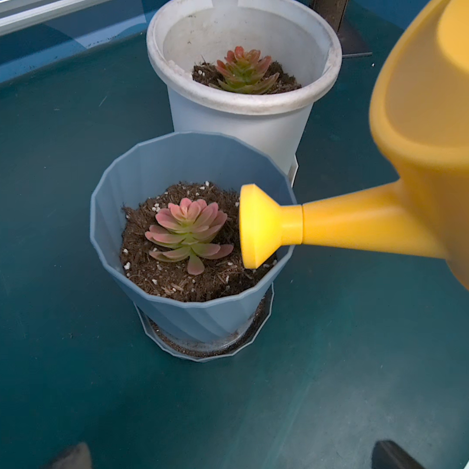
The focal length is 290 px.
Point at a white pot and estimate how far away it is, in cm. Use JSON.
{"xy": [227, 126], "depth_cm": 23.1}
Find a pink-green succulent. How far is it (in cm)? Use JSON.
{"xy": [188, 231], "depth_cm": 21.1}
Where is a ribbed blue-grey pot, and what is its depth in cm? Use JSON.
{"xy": [109, 212], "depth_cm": 20.8}
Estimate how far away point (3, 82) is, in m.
0.42
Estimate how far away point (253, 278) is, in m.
0.21
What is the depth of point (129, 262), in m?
0.22
